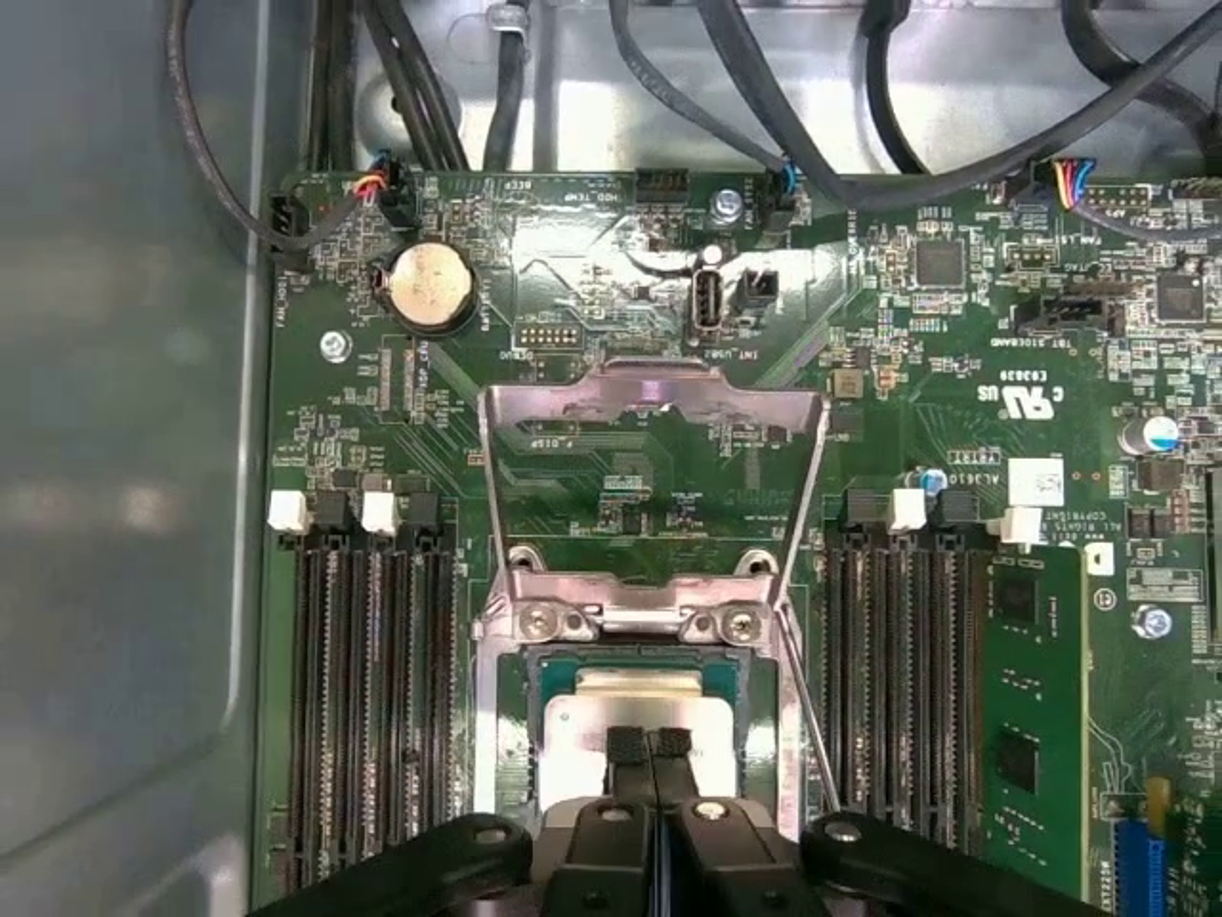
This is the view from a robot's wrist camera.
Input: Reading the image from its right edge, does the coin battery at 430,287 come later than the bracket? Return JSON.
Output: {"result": "yes"}
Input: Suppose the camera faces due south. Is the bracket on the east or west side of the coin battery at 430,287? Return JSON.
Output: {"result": "west"}
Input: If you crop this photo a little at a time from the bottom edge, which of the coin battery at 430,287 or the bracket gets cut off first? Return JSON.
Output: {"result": "the bracket"}
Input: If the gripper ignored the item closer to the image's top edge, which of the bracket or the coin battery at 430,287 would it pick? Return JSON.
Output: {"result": "the bracket"}
